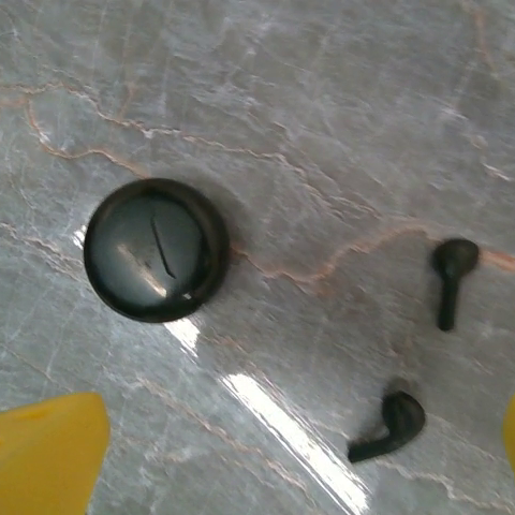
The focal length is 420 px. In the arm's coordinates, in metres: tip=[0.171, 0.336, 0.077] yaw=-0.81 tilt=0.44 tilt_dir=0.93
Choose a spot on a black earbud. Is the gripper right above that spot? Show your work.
Black earbud: pixel (402, 413)
Where the gripper would land: (317, 348)
Gap right in the image ≈ 0.030 m
Gap up in the image ≈ -0.021 m
Image right, in the arm's axes = (cos(yaw), sin(yaw)) = (cos(-0.81), sin(-0.81)) = (0.689, -0.724)
Image up, in the arm's axes = (-sin(yaw), cos(yaw)) = (0.724, 0.689)
Move = gap right * image right + gap up * image up = 0.030 * (0.689, -0.724) + (-0.021) * (0.724, 0.689) = (0.005, -0.036) m
New position = tip + move = (0.171, 0.336) + (0.005, -0.036) = (0.176, 0.300) m
Length of the move = sqrt(0.005^2 + (-0.036)^2) = 0.036 m
Lined up (within 0.02 m)? 0.036 >= 0.02, so no
